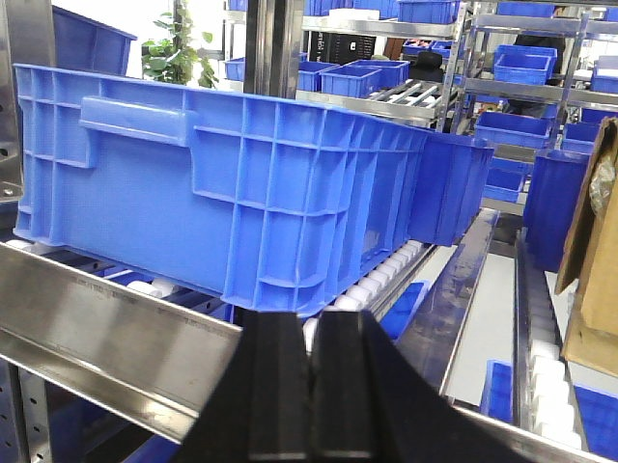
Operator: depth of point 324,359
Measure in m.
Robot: 0.092 metres, roughly.
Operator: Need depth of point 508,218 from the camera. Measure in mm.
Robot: Its depth is about 1077 millimetres.
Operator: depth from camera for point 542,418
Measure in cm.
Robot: Roughly 32.8 centimetres from the viewpoint.
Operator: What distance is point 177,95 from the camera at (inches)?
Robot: About 15.0 inches from the camera.
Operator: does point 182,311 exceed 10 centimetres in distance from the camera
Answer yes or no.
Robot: Yes.
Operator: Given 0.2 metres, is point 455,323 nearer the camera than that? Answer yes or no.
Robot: No.
